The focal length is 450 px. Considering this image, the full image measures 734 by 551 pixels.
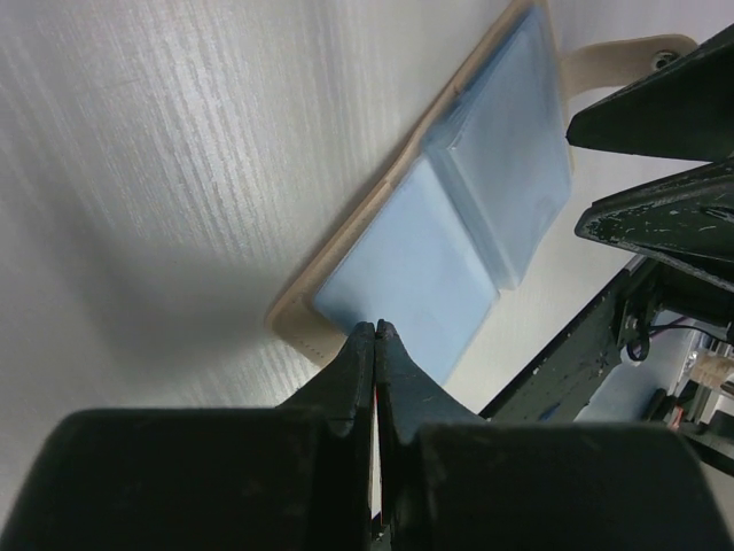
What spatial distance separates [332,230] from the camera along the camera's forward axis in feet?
0.454

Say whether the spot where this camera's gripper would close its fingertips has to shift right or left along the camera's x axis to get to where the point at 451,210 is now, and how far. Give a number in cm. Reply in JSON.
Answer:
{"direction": "right", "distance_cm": 2.9}

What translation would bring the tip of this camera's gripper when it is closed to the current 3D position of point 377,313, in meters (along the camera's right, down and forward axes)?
(0.001, -0.006, 0.011)

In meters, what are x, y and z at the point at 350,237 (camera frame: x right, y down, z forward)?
(-0.007, -0.012, 0.143)

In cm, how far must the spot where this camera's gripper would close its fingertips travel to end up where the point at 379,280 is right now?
1.9

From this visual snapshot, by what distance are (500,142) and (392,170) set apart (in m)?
0.051

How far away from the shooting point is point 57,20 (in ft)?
0.258

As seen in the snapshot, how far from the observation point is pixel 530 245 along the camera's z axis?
0.699 feet

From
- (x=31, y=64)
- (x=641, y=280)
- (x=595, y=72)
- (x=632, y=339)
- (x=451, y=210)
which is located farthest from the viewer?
(x=632, y=339)

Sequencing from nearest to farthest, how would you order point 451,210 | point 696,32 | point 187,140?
point 187,140 < point 451,210 < point 696,32

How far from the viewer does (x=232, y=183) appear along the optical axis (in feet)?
0.364

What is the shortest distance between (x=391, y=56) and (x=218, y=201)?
0.220ft

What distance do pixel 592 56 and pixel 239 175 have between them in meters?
0.169

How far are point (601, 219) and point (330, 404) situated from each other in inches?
4.40

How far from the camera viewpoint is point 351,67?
12.4 centimetres

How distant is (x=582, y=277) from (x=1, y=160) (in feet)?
1.026

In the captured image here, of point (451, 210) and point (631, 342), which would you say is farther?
point (631, 342)

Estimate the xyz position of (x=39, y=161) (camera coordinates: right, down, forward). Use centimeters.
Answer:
(-6.3, -2.2, 8.3)

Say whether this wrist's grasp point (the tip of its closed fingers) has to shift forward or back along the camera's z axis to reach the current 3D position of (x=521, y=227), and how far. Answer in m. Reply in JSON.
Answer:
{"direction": "forward", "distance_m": 0.051}

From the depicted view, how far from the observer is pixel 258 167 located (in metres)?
0.114

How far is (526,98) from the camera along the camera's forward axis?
0.174 m

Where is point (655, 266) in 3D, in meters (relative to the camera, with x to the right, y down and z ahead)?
(0.255, -0.008, 0.400)

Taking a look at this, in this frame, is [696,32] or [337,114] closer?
[337,114]

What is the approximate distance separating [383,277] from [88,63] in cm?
10.2

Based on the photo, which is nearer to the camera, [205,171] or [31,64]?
[31,64]

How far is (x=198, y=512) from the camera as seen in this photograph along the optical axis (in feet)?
0.099

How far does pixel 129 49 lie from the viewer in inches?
3.42
